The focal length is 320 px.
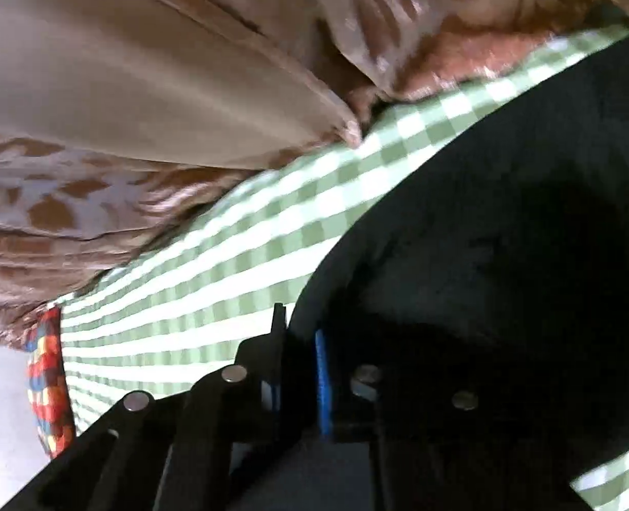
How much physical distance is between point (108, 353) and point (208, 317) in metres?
0.241

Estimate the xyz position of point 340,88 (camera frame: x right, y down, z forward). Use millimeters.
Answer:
(15, -91, 154)

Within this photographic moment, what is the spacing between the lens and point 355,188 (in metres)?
0.174

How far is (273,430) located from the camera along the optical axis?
0.068 m

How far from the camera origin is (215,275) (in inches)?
9.09

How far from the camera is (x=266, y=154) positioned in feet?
0.643

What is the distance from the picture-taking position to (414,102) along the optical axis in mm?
160

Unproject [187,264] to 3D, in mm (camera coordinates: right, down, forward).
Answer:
(-109, 9, 258)

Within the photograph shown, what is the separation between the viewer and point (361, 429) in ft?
0.227

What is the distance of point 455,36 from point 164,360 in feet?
1.101

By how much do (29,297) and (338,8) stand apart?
578mm

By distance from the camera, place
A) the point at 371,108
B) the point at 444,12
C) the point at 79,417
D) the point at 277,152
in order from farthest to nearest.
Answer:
the point at 79,417 > the point at 277,152 > the point at 371,108 > the point at 444,12

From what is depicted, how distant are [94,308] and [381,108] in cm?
47.4

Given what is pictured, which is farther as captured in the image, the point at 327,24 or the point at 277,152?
the point at 277,152

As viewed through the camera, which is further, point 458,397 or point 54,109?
point 54,109

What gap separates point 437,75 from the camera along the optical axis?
0.149m

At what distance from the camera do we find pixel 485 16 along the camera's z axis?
118 millimetres

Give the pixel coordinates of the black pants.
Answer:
(527, 226)
